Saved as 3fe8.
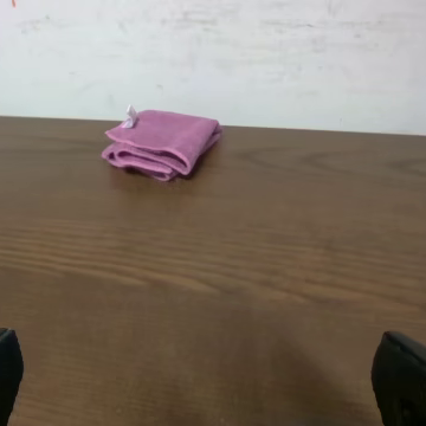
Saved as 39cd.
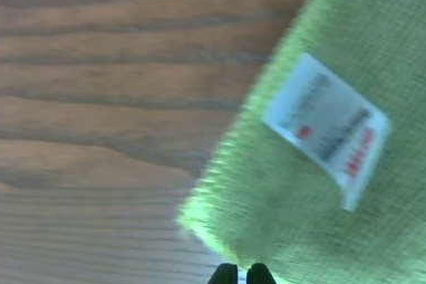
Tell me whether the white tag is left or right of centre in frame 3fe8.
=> left
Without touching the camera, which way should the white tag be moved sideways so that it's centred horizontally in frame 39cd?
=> left
